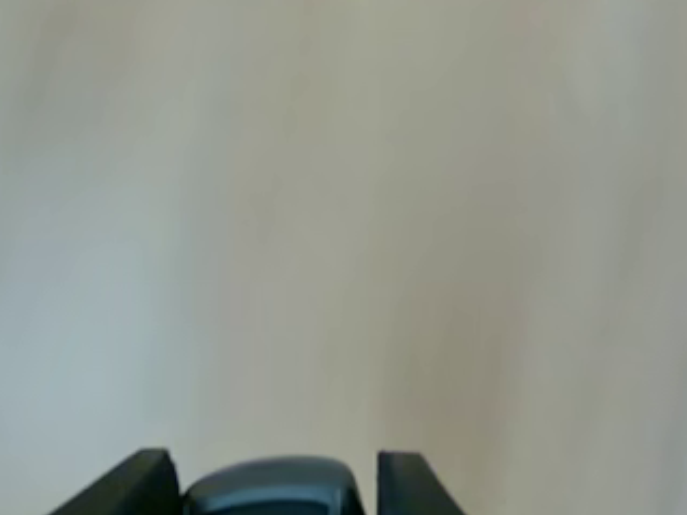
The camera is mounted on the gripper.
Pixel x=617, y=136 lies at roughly 26.0 centimeters from the camera.
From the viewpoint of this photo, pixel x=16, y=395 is 27.7 centimeters away.
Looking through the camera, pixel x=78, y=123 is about 29.1 centimeters away.
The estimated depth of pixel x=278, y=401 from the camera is 26.3 centimeters.
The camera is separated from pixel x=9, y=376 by 27.9 centimeters.
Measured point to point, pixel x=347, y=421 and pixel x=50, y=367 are 10.0 centimeters apart.
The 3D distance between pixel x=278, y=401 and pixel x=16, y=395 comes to 8.8 centimeters.
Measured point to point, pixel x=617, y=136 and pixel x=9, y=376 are 21.2 centimeters apart.
